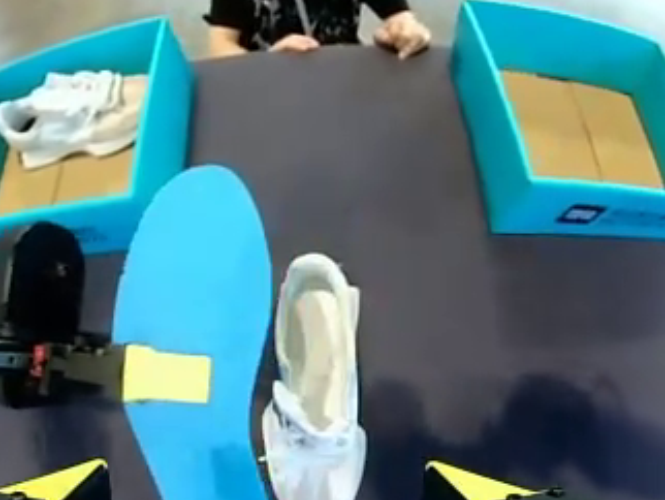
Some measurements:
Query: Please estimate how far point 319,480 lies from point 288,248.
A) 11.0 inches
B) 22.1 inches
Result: A
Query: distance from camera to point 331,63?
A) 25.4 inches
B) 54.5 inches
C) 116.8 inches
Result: A
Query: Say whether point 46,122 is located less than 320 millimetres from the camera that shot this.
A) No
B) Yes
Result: A
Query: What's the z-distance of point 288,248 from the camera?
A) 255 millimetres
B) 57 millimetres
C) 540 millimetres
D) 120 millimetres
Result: C
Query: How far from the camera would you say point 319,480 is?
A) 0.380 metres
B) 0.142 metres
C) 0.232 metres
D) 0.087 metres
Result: A
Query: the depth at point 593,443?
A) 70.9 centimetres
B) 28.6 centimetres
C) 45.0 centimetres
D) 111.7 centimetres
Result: C
